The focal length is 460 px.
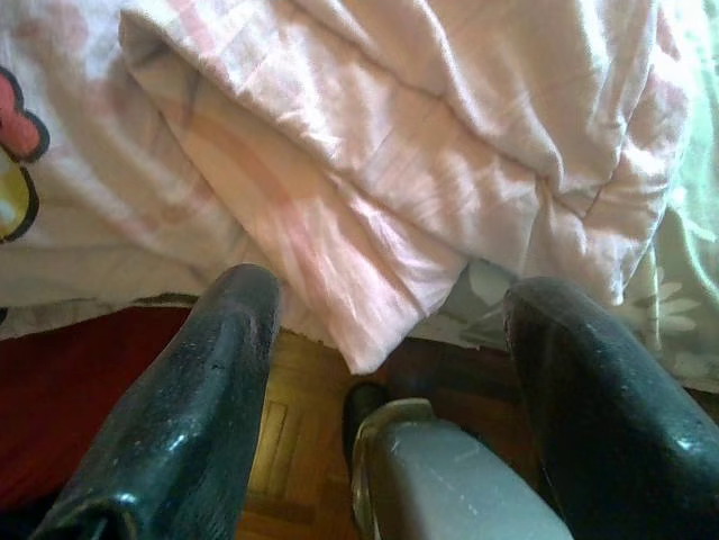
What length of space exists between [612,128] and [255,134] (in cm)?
16.5

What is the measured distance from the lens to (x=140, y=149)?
219mm

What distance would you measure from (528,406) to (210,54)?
18.8cm

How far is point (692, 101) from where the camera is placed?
211mm

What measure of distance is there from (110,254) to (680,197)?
0.318 m

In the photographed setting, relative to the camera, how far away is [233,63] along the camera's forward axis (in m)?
0.199

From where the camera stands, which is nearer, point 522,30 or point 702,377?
point 522,30

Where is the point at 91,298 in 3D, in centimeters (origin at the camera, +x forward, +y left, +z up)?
(28.0, 16.5, -1.7)

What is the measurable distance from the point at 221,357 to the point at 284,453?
65.7 cm

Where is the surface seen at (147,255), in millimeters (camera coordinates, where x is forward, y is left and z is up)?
(253, 118, 8)

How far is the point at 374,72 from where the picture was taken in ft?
0.683

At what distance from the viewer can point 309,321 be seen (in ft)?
0.879

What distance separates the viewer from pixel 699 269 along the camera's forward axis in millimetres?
254

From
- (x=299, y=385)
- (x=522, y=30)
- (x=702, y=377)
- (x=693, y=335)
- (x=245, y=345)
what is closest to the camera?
(x=245, y=345)

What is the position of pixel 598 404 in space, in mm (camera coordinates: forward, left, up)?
(64, -35, -19)

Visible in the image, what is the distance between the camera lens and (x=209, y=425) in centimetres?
5.8

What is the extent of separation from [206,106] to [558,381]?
20.0 centimetres

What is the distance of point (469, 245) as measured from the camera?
0.750 ft

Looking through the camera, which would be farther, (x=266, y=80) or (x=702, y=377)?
(x=702, y=377)

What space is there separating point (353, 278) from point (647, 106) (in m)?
0.158

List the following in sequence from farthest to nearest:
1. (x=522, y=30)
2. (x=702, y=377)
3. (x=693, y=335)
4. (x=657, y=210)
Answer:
(x=702, y=377), (x=693, y=335), (x=657, y=210), (x=522, y=30)

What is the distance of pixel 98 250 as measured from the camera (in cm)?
24.7

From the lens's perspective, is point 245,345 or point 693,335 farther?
point 693,335
